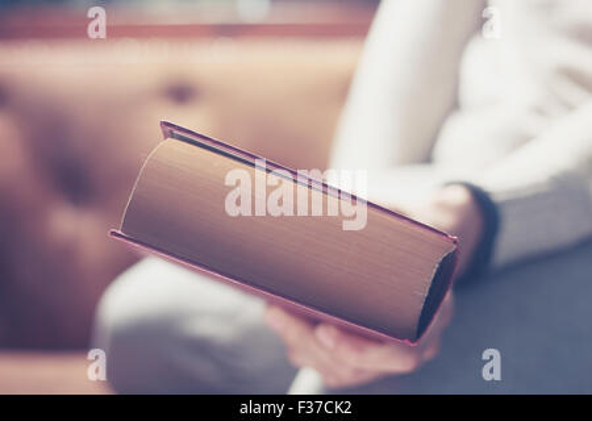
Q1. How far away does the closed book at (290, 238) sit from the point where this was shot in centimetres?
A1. 39.4

